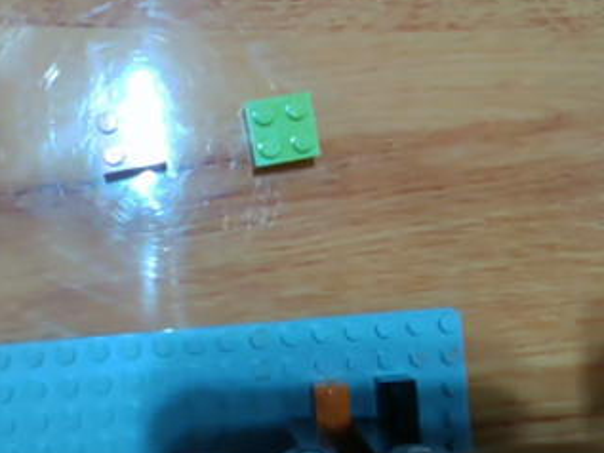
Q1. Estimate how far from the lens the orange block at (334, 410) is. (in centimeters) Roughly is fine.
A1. ~21 centimeters.

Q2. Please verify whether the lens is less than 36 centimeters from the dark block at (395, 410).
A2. Yes.

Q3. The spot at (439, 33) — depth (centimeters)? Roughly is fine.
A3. ~23 centimeters.

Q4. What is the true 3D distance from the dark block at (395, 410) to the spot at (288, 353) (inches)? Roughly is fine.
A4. ~1 inch.

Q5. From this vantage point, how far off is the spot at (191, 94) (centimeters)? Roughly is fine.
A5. ~22 centimeters.

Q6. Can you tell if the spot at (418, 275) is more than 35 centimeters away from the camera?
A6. No.

